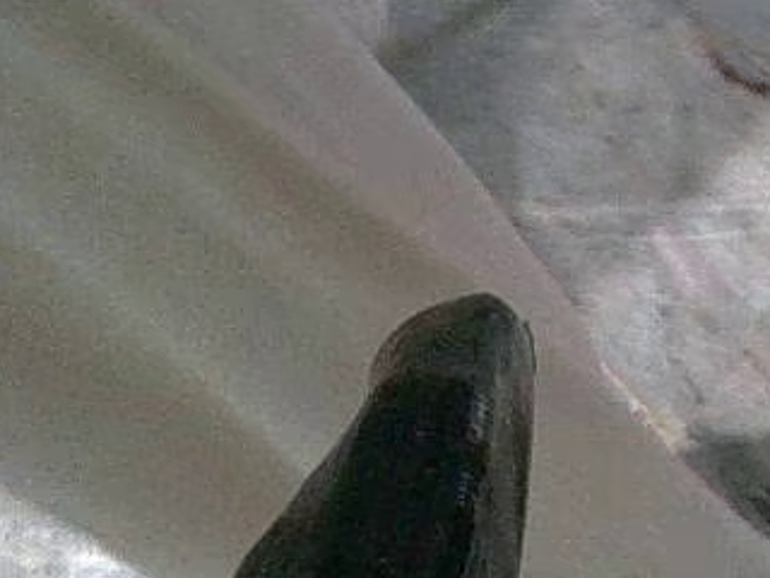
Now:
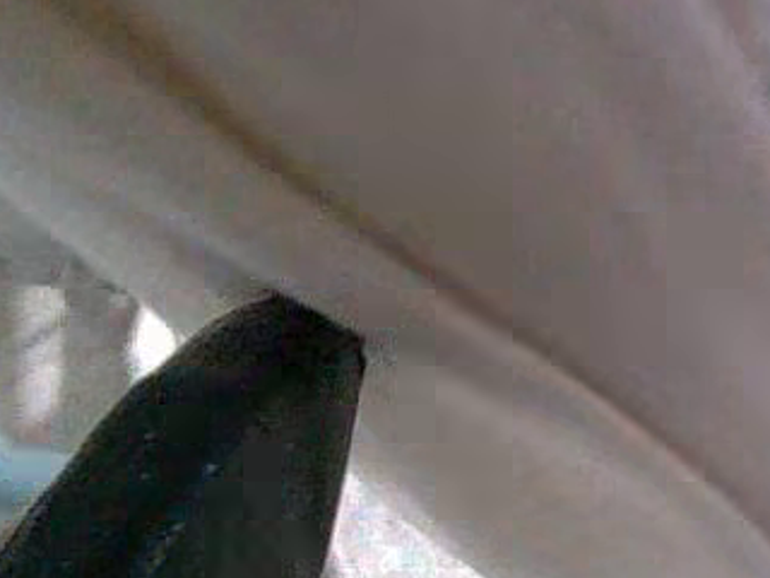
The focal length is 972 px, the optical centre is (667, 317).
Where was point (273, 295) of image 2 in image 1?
moved
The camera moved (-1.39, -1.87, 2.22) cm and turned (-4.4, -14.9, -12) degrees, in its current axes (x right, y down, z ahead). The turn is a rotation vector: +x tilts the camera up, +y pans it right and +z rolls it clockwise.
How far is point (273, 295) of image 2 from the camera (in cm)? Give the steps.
Same point in image 1: it moved, so can't triangulate
Depth by eye ≈ 8.2 cm
